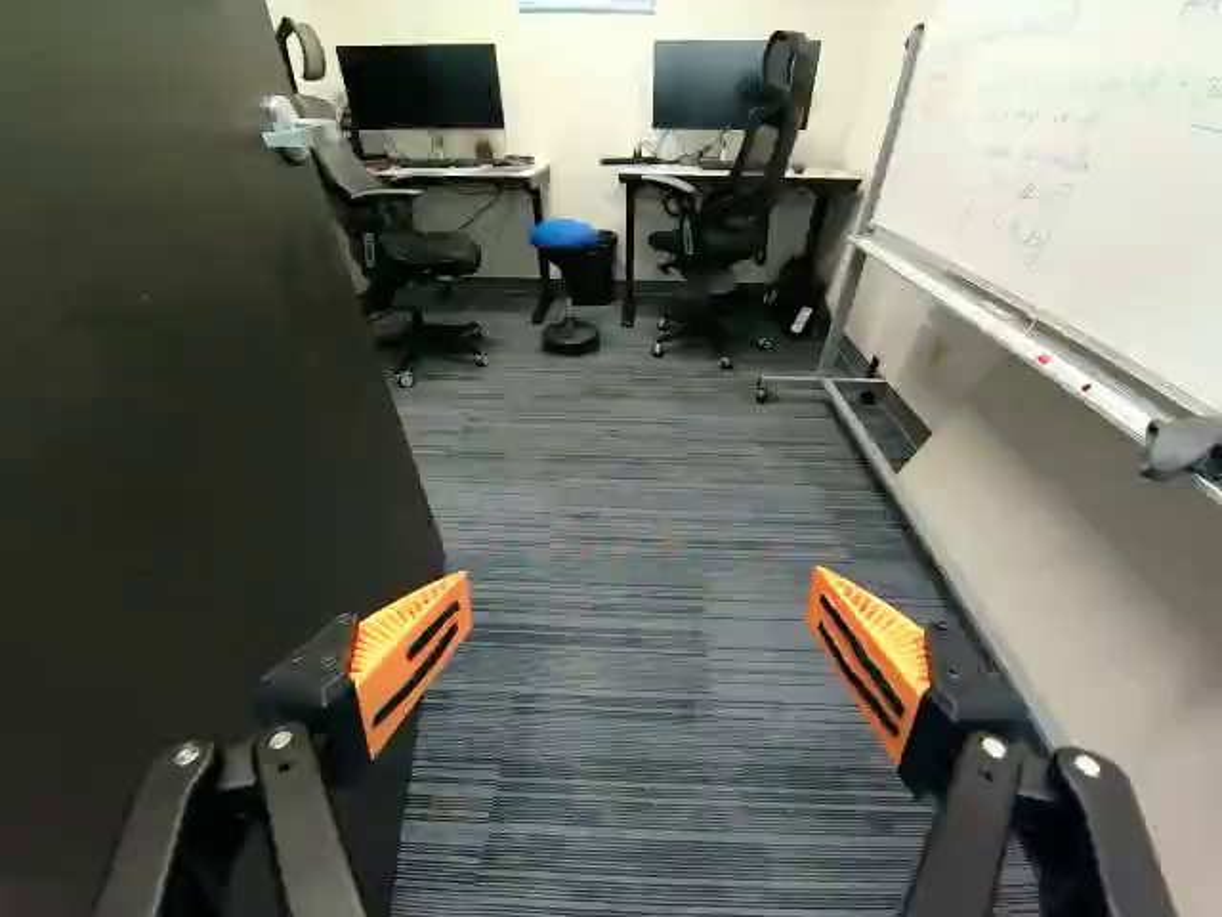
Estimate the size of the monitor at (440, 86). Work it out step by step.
Real size ≈ 81.4 cm
Opposite edges: (346, 86), (499, 86)
Size in pixels = 499 - 346 = 153 px
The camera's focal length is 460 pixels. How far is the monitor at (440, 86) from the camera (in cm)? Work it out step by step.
Distance = focal length * real size / size in pixels = 460 * 81.4 / 153 = 244.7 cm
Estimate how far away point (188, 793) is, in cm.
9.2
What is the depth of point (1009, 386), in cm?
113.8
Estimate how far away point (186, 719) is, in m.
0.38
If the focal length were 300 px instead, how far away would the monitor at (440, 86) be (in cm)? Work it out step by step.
Distance = focal length * real size / size in pixels = 300 * 81.4 / 153 = 159.6 cm
